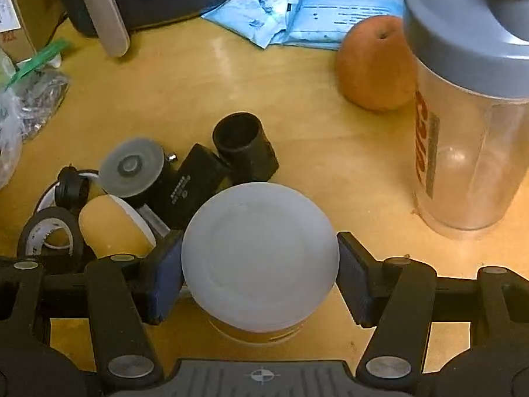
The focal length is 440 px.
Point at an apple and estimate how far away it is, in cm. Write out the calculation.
Location: (372, 66)
Endpoints: (364, 19), (384, 112)
Apparent size = sqrt((384 - 364)^2 + (112 - 19)^2) = 95 px
Real size: about 7.7 cm
Depth = focal length * real size / apparent size = 440 * 7.7 / 95 = 35.7 cm
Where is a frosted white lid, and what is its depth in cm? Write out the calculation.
Location: (259, 257)
Endpoints: (205, 203), (314, 312)
Apparent size = sqrt((314 - 205)^2 + (312 - 203)^2) = 154 px
Real size: about 4.6 cm
Depth = focal length * real size / apparent size = 440 * 4.6 / 154 = 13.1 cm
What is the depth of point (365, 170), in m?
0.333
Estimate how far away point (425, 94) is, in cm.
20.5
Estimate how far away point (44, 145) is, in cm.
44.1
